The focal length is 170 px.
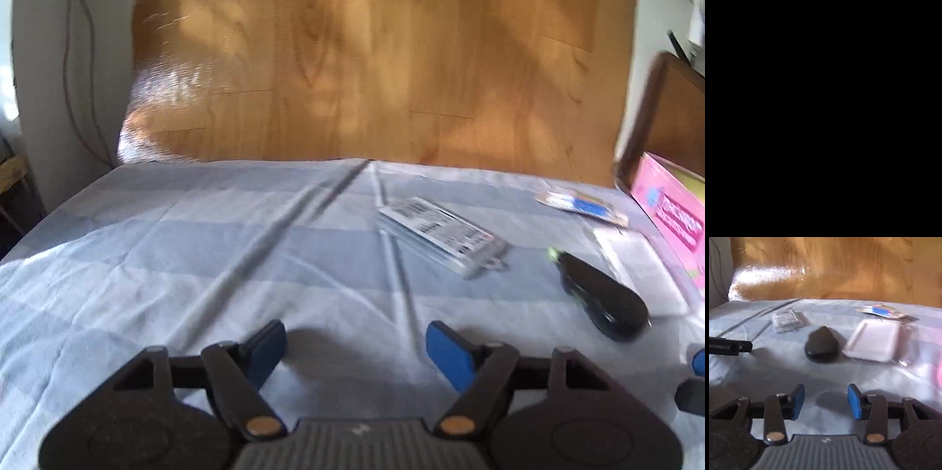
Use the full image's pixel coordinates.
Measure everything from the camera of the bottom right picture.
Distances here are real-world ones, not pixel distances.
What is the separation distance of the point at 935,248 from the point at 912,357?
0.356 meters

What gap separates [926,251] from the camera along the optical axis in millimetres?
334

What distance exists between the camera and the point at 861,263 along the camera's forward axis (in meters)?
0.427

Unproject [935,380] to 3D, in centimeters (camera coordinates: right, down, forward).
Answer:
(13.0, 3.3, 16.7)

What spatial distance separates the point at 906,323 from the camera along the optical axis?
28.8cm

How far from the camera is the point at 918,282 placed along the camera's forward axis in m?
0.395

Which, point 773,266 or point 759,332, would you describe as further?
point 773,266

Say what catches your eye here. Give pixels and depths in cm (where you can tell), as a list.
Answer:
- pale blue-and-white sheet (743, 375): 21.5 cm
- clear wrapper (872, 341)
- wooden board (833, 252): 43.4 cm

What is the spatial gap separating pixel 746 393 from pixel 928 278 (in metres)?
0.501

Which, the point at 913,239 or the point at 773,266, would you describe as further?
the point at 773,266

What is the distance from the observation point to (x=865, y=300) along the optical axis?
453 mm

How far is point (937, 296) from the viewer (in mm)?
390

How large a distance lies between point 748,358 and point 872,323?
0.210m

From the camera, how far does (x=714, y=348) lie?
6.77 inches

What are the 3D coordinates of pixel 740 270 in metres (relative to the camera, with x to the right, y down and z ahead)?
(-0.350, -0.337, 0.571)

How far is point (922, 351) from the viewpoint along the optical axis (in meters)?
0.215

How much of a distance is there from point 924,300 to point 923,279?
0.062 metres

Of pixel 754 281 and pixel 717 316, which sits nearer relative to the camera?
pixel 717 316
